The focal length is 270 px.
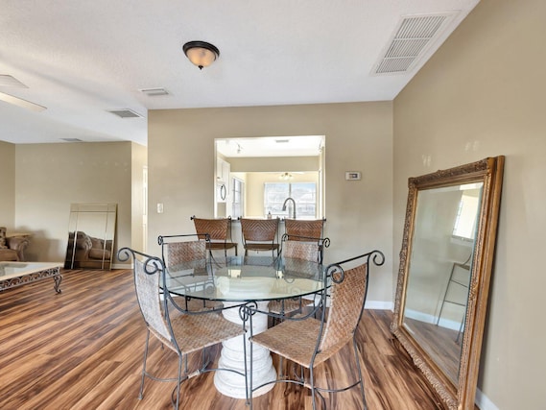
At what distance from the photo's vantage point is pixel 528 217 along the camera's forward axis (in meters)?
1.31

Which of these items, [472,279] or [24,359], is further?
[24,359]

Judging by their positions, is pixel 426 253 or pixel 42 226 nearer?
pixel 426 253

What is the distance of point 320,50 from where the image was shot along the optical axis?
2186mm

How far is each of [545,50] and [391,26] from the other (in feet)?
3.23

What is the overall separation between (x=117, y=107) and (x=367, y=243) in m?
3.57

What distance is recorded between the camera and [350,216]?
325 centimetres

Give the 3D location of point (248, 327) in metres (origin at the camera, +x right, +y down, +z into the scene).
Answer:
(-0.17, 0.84, 1.83)

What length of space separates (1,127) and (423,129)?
6.06m

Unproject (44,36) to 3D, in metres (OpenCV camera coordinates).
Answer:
(-1.68, -1.24, 1.95)

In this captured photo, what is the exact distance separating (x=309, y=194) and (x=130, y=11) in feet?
21.8

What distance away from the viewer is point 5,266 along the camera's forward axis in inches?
140

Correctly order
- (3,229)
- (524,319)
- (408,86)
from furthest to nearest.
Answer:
(3,229), (408,86), (524,319)

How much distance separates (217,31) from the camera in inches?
75.8

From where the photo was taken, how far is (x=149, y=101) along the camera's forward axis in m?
3.21

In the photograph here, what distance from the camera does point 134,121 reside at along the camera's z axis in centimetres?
399

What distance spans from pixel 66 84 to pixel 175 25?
172cm

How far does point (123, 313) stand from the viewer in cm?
297

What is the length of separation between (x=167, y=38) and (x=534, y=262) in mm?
2612

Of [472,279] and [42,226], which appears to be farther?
[42,226]

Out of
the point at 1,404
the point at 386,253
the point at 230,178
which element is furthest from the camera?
the point at 230,178

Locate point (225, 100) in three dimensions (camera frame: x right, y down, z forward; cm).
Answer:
(-56, -124, 319)

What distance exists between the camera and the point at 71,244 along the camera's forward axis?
205 inches
